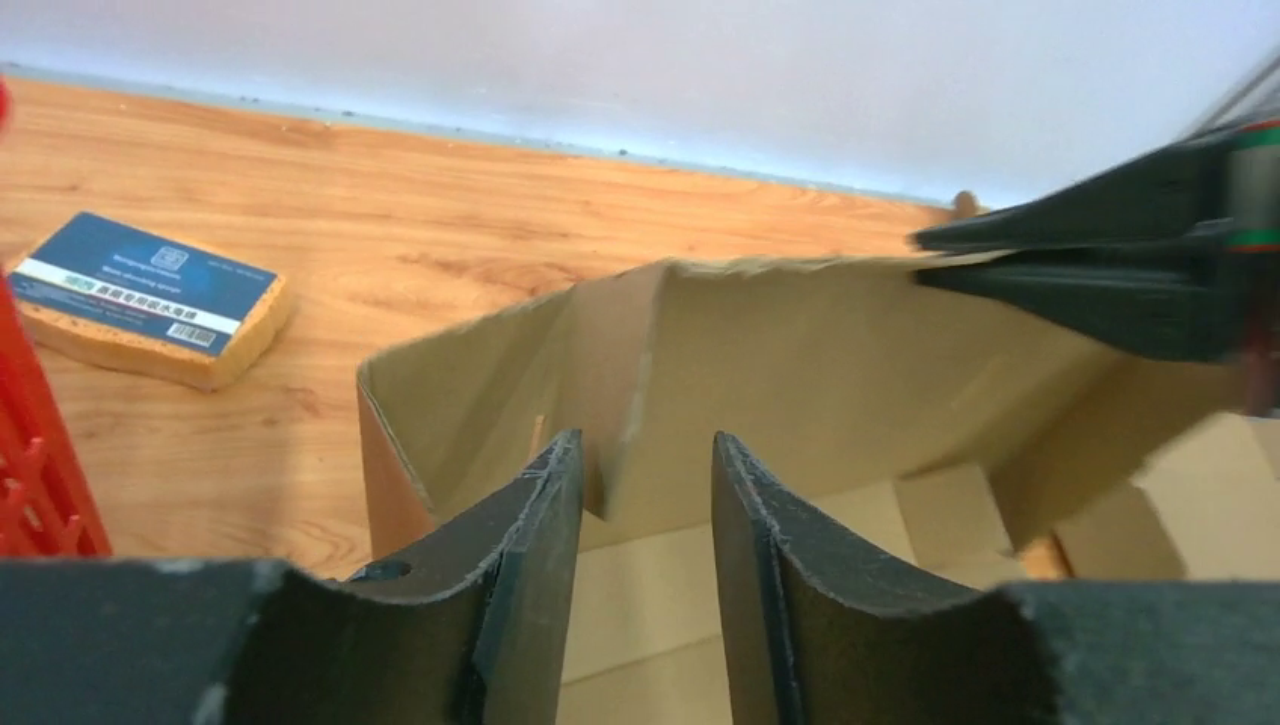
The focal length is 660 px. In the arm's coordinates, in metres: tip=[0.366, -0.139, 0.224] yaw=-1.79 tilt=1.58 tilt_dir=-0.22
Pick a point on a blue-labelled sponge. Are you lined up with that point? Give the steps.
Blue-labelled sponge: at (150, 295)
Where the gripper would land, going straight down: (514, 677)
Gap right in the picture ~ -0.209 m
Gap up in the picture ~ 0.152 m
Picture right, in the arm's axes = (cos(yaw), sin(yaw)) = (cos(-1.79), sin(-1.79)) = (-0.217, -0.976)
Picture up, in the arm's axes = (-sin(yaw), cos(yaw)) = (0.976, -0.217)
Move = gap right * picture right + gap up * picture up = -0.209 * (-0.217, -0.976) + 0.152 * (0.976, -0.217) = (0.194, 0.171) m
New position = tip + move = (0.366, -0.139) + (0.194, 0.171) = (0.560, 0.032) m
Length of the move = sqrt(0.194**2 + 0.171**2) = 0.259 m
Lined up (within 0.02 m)? 0.259 >= 0.02, so no
